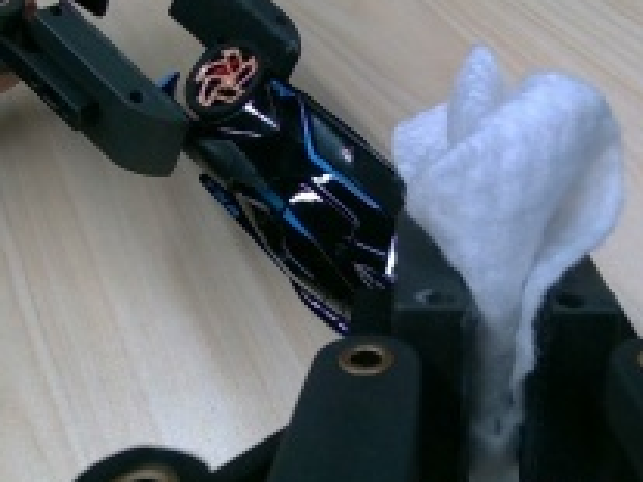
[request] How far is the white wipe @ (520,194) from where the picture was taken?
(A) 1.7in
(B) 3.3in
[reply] (B) 3.3in
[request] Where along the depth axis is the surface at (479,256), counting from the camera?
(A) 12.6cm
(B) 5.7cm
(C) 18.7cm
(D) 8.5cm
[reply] (D) 8.5cm
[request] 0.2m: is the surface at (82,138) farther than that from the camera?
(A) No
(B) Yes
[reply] (B) Yes
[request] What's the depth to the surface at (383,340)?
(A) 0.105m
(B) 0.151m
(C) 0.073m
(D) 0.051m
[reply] (C) 0.073m
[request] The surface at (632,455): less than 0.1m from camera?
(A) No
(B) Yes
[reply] (B) Yes
